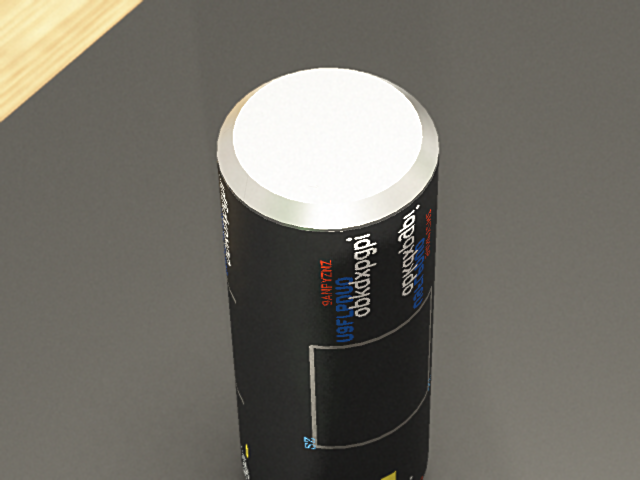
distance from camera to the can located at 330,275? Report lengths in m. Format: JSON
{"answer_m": 0.490}
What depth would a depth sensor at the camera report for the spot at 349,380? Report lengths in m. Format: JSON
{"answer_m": 0.522}
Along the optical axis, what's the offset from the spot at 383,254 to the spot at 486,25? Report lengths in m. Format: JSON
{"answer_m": 0.222}
